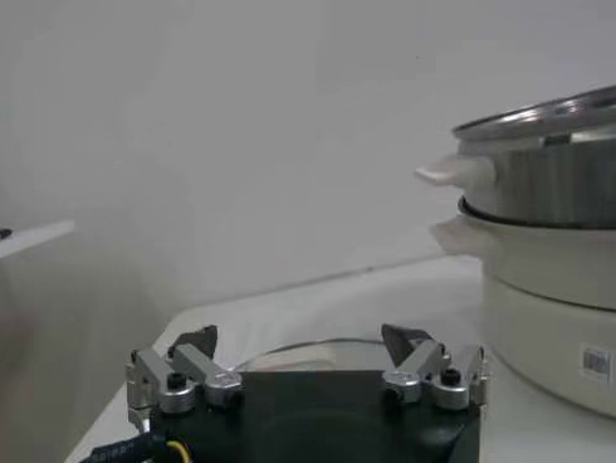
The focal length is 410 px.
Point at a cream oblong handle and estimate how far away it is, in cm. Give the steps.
Position in the image: (467, 172)
Opposite edges: (415, 170), (495, 174)
Apparent span = √((495 - 415)² + (174 - 170)²) = 80 px
Real span ≈ 6.8 cm
Distance from the camera = focal length · real span / apparent span = 410 · 6.8 / 80 = 34.9 cm
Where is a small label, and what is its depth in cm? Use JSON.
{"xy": [595, 357], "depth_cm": 28.0}
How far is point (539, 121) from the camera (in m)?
0.27
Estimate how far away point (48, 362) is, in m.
0.82
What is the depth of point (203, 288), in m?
0.75
